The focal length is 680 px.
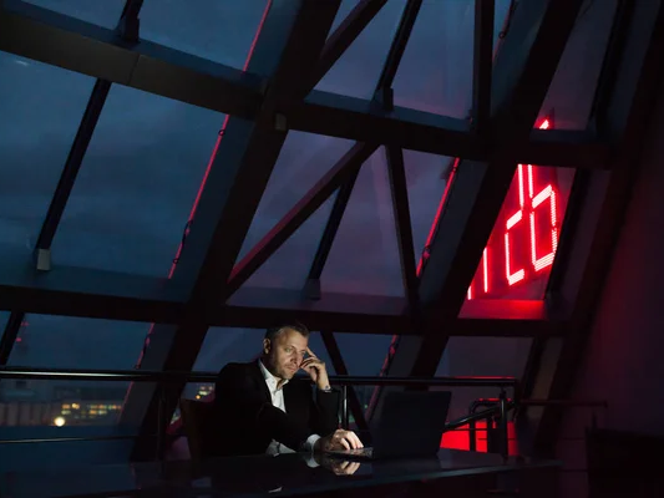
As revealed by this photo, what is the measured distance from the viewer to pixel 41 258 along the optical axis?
5957 millimetres

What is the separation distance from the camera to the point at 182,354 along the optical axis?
22.1ft

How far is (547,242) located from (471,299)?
55.6 inches

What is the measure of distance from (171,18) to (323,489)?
4.56 metres

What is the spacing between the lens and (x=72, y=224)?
6124mm

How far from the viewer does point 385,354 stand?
27.4 ft

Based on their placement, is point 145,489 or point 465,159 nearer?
point 145,489

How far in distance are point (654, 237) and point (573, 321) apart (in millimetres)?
1520

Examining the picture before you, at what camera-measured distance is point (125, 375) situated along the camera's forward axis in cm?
359

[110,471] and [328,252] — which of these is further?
[328,252]

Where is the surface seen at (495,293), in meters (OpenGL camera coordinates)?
(1.89, -0.51, -7.87)

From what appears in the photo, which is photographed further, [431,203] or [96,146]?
[431,203]

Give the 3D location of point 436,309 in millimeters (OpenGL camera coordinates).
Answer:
(1141, -658, -7401)

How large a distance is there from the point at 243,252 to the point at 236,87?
1986 millimetres

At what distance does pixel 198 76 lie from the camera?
508 cm

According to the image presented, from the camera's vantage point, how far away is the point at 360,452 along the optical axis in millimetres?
2347

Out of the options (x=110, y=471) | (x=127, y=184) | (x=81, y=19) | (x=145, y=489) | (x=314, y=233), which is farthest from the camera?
(x=314, y=233)

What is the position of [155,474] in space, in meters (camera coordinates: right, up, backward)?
(-0.49, -0.63, -1.90)

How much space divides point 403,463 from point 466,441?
23.1 ft

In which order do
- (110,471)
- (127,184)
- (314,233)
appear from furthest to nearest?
1. (314,233)
2. (127,184)
3. (110,471)

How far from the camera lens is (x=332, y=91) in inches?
248

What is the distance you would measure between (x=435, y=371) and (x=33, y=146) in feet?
16.3

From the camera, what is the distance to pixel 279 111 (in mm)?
5502
